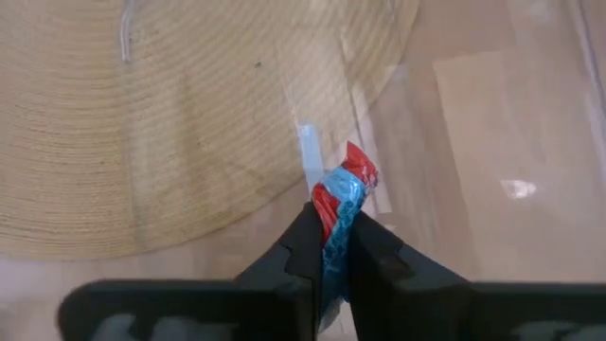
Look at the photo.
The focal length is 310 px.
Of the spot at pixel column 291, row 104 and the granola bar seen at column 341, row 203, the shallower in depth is the granola bar seen at column 341, row 203.
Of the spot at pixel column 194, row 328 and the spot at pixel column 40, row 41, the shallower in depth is the spot at pixel column 194, row 328.
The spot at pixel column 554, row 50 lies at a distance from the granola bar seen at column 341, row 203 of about sixteen centimetres.
